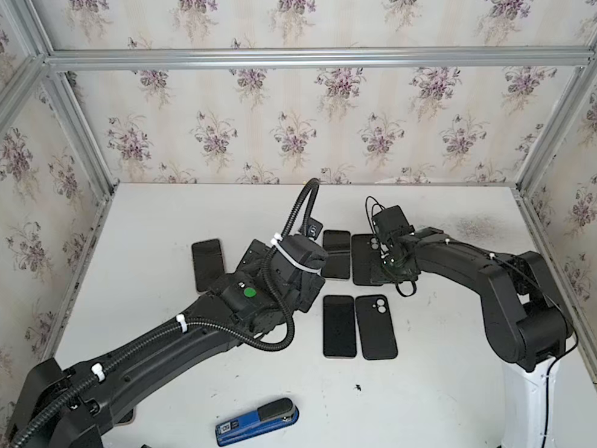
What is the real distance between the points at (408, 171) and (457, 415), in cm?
67.2
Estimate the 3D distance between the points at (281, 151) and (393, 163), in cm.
31.9
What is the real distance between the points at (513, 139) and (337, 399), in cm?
83.3
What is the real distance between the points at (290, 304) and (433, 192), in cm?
79.0
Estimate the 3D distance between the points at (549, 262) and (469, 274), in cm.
61.2
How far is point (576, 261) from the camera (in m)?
1.087
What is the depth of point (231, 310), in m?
0.528
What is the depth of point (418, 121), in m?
1.159
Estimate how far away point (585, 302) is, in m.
1.052
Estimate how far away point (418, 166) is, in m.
1.263
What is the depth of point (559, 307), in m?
0.574
